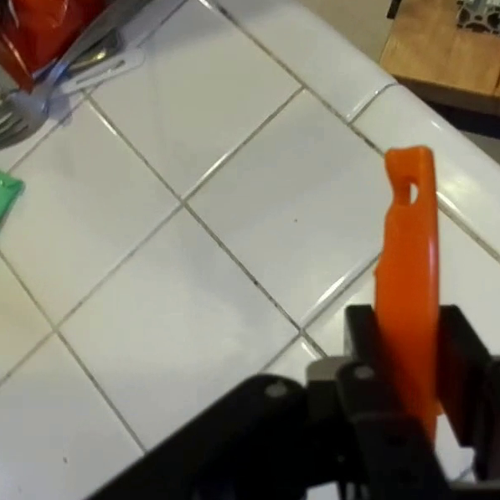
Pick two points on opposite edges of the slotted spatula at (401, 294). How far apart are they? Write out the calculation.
Real size ≈ 1.6 cm
Opposite edges: (375, 295), (438, 293)
Apparent size = sqrt((438 - 375)^2 + (295 - 293)^2) = 63 px
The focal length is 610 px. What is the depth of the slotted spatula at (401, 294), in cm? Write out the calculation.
Depth = focal length * real size / apparent size = 610 * 1.6 / 63 = 15.5 cm
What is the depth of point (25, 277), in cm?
40.2
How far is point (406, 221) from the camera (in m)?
0.16
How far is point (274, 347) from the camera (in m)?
0.35
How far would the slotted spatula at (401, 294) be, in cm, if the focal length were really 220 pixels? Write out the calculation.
Depth = focal length * real size / apparent size = 220 * 1.6 / 63 = 5.6 cm
